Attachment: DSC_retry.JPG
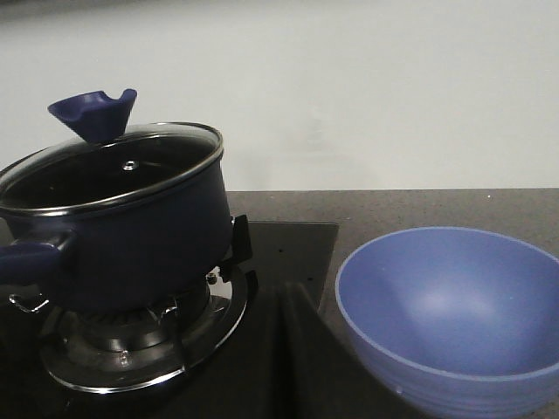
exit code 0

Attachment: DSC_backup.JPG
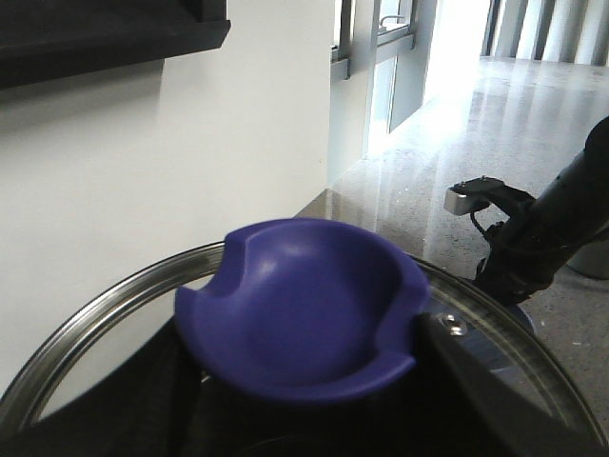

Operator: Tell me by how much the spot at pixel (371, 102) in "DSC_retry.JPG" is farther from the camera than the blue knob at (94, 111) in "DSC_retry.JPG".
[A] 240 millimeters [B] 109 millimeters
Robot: A
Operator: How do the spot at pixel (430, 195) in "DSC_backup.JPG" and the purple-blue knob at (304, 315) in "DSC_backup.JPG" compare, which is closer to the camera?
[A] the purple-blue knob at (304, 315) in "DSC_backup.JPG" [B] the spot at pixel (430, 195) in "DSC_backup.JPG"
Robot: A
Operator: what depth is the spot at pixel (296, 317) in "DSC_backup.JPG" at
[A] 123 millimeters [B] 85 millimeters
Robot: A
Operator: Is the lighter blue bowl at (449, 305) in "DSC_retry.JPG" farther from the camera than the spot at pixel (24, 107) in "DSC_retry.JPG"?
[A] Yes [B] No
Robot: B
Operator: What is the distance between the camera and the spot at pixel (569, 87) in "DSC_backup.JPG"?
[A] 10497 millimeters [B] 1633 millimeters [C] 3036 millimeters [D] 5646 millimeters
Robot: B
